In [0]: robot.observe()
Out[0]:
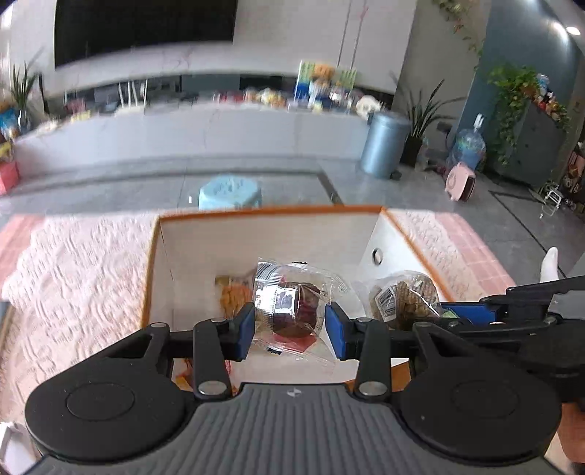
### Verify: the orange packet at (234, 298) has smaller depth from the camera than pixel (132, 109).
Yes

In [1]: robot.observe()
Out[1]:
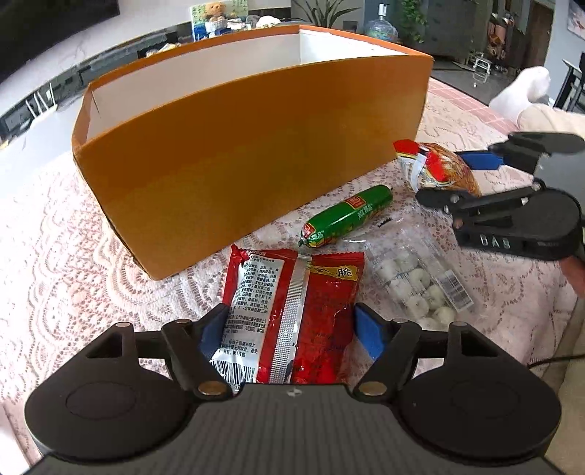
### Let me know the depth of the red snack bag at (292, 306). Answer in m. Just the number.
0.14

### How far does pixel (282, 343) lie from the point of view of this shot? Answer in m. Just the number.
0.12

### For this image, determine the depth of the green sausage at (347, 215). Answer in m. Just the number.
0.19

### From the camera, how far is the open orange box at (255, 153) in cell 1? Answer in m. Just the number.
0.16

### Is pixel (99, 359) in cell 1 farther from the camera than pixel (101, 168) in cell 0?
No

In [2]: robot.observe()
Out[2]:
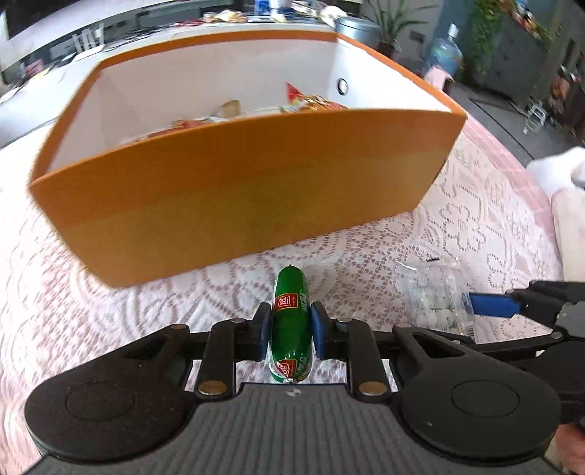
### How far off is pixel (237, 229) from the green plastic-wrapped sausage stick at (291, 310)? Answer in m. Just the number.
0.07

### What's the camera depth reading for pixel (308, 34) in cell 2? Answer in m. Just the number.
0.26

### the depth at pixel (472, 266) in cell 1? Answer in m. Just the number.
0.18

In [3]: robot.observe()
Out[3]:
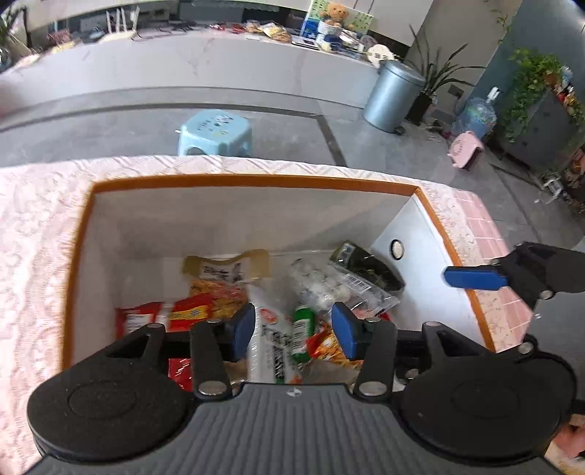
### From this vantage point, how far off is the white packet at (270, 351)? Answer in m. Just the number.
0.20

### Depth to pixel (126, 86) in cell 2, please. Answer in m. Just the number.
0.22

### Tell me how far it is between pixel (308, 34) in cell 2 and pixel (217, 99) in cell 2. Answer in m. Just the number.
0.14

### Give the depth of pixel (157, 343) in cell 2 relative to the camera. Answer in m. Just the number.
0.08

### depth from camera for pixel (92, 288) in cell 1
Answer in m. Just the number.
0.18

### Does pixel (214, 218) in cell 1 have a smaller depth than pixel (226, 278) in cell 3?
Yes

